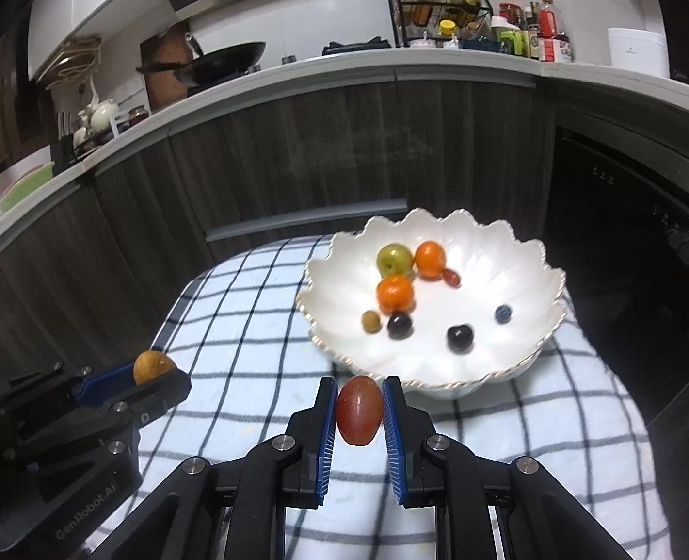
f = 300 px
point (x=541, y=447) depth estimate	17.9 cm
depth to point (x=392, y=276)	33.5 cm
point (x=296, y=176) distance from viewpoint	71.3 cm
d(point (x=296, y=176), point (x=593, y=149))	69.4 cm
